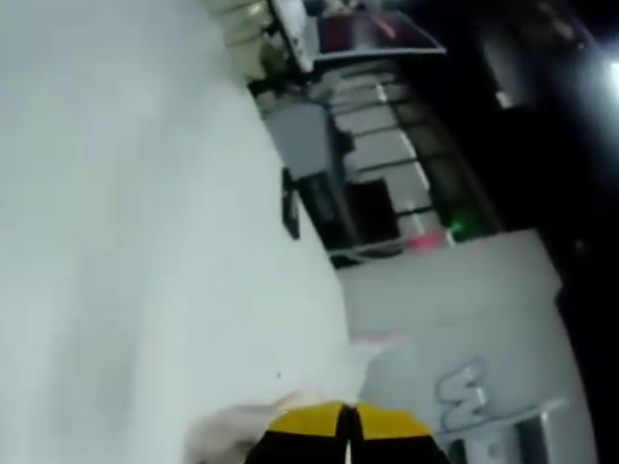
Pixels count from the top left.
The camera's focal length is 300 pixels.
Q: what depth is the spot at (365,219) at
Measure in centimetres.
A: 300.8 cm, roughly.
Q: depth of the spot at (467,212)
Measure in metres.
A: 3.452 m from the camera.
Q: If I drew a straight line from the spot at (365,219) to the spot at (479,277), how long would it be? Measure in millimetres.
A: ~1267 mm
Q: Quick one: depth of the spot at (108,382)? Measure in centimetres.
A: The spot at (108,382) sits about 14.3 cm away.
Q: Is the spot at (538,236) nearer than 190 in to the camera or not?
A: yes
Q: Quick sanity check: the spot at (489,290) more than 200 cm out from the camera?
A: yes
